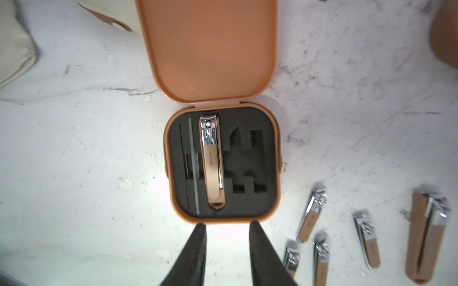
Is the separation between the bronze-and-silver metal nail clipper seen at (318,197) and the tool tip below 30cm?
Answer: Yep.
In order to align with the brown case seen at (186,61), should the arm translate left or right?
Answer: left
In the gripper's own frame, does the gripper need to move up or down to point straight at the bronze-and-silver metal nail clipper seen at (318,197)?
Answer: down
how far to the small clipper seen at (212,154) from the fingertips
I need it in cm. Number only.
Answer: 6.9
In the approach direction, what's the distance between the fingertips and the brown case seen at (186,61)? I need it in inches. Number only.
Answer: 3.6
